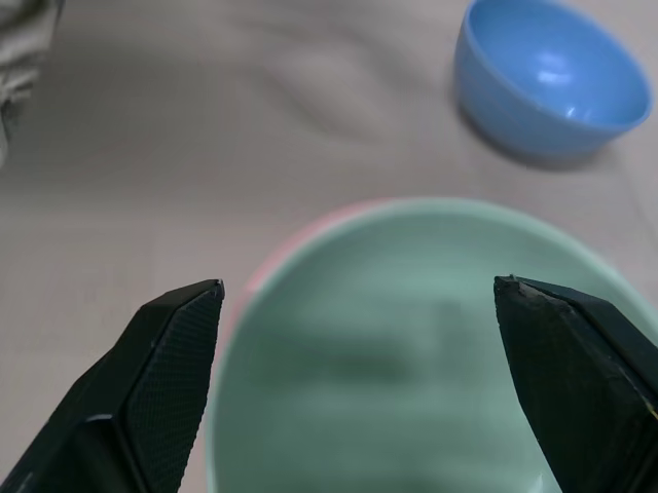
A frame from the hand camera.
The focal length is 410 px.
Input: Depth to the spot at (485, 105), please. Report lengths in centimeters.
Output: 24.0 centimeters
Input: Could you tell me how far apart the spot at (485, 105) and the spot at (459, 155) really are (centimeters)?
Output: 3.7 centimeters
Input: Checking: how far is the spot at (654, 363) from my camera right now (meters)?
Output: 0.062 meters
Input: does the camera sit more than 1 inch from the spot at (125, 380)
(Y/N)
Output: Y
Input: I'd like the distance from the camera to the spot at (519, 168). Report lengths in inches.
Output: 10.7 inches
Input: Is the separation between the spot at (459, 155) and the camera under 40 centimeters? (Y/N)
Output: Y
